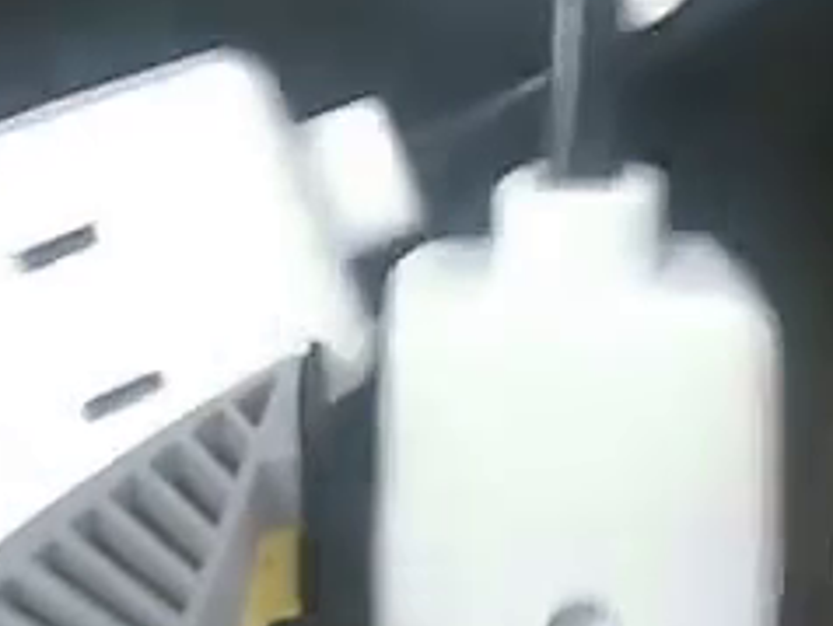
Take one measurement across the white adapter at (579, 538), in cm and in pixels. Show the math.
Actual size ≈ 2.7 cm
Opposite edges: (376, 538), (778, 538)
Size in pixels = 778 − 376 = 402 px
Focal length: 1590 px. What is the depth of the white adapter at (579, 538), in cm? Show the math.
Distance = focal length × actual size ÷ size in pixels = 1590 × 2.7 ÷ 402 = 10.7 cm
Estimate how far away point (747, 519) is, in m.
0.107
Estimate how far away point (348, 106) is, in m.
0.117
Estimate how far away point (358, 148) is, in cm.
11.7
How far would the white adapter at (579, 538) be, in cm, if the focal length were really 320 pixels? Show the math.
Distance = focal length × actual size ÷ size in pixels = 320 × 2.7 ÷ 402 = 2.1 cm
